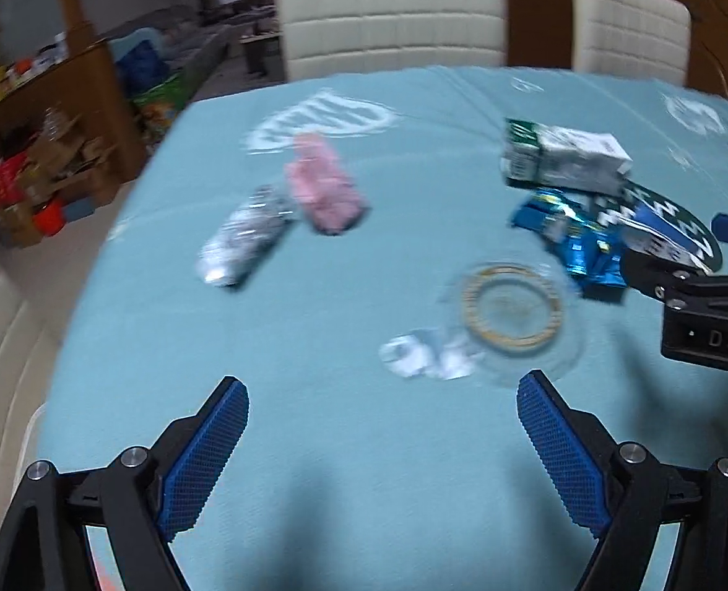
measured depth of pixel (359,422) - 17.2 cm.
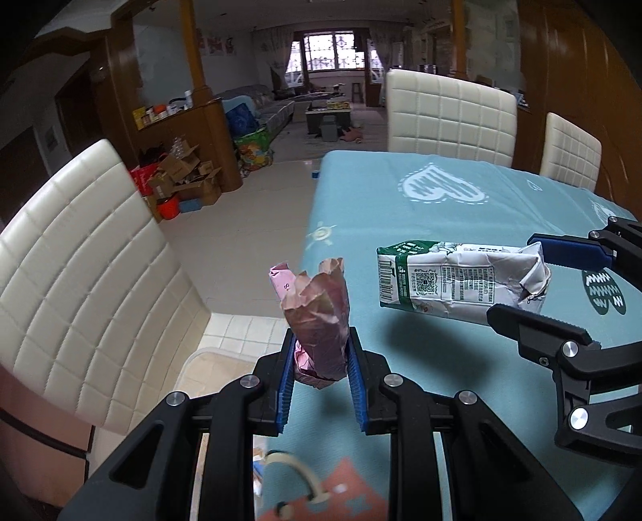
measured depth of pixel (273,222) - 164.0 cm.
